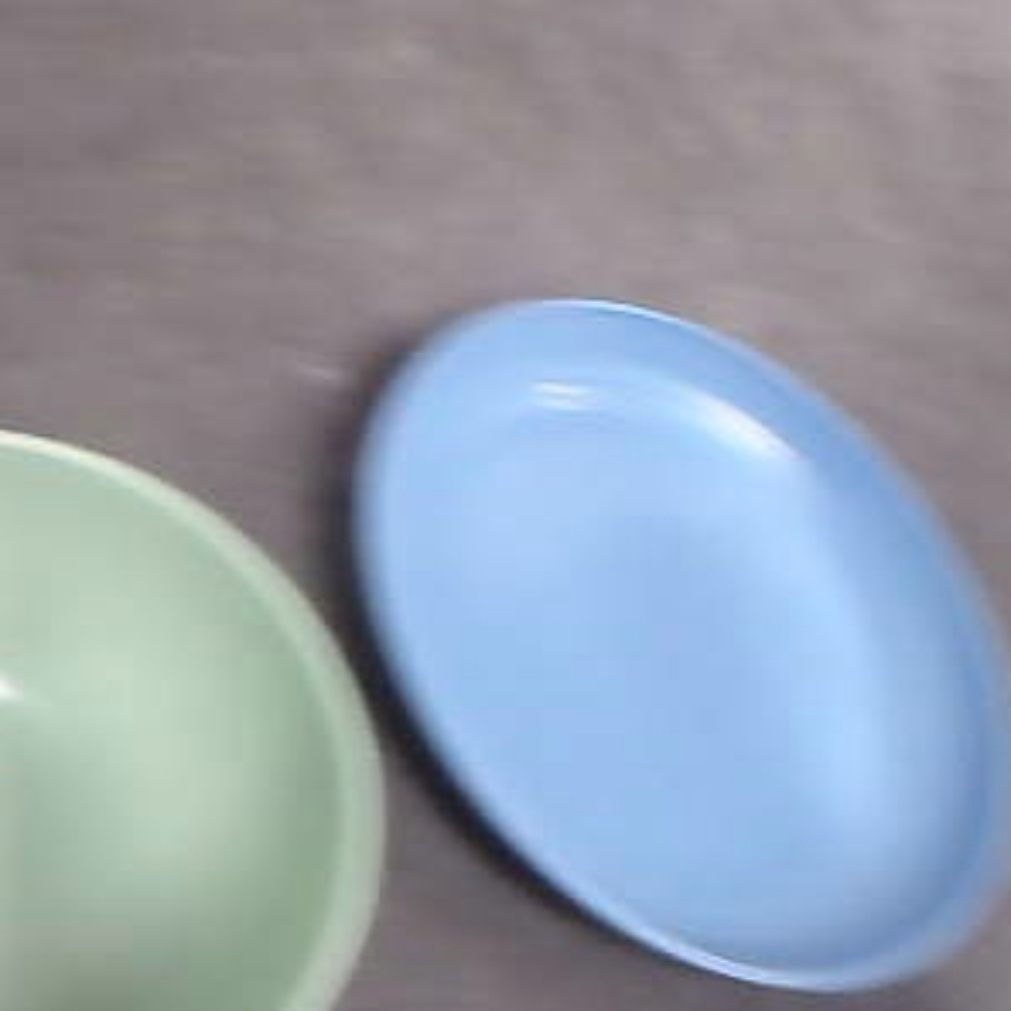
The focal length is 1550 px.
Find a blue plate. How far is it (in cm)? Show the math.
Pixel: (688, 633)
Edge pixels: (410, 361), (975, 926)
Span in pixels = sqrt((975 - 410)**2 + (926 - 361)**2) = 799 px
Real span ~ 20.4 cm
Depth = focal length * real span / span in pixels = 1550 * 20.4 / 799 = 39.6 cm
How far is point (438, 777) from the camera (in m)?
0.371
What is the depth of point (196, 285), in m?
0.416
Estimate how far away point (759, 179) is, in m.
0.582
